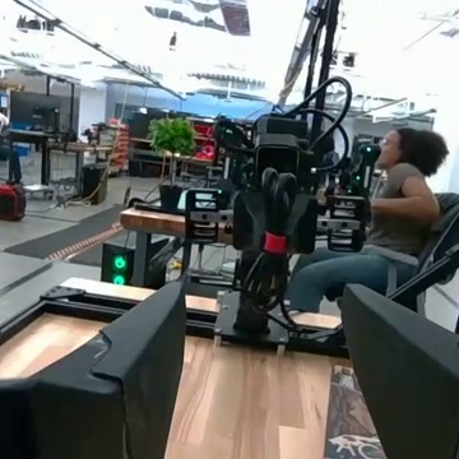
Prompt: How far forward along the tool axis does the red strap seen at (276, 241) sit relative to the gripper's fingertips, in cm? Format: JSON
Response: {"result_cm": 31.0}

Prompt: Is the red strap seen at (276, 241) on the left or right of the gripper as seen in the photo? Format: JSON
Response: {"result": "right"}

